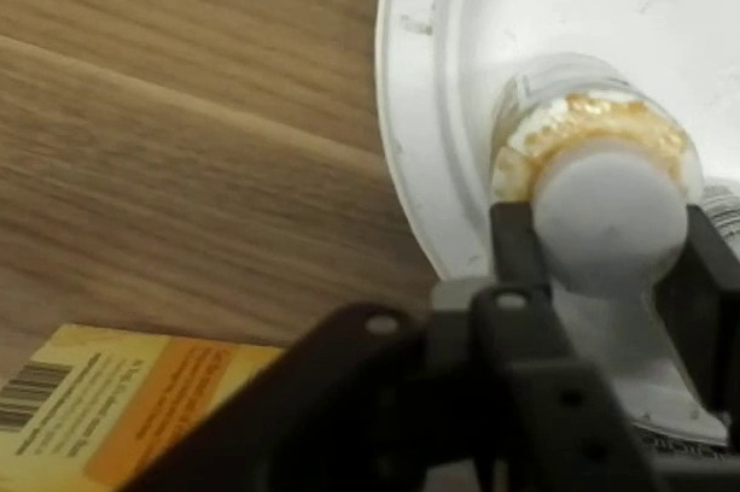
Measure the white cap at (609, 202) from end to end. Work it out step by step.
Physical size: about 2.9 cm
Edges: (609, 138), (609, 297)
Size in pixels = 297 - 138 = 159 px
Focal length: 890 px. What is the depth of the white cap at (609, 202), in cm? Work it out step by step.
Distance = focal length * physical size / size in pixels = 890 * 2.9 / 159 = 16.2 cm
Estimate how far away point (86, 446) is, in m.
0.21
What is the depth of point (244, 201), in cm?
25.8
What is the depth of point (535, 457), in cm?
8.8
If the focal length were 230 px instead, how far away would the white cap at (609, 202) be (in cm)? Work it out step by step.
Distance = focal length * physical size / size in pixels = 230 * 2.9 / 159 = 4.2 cm
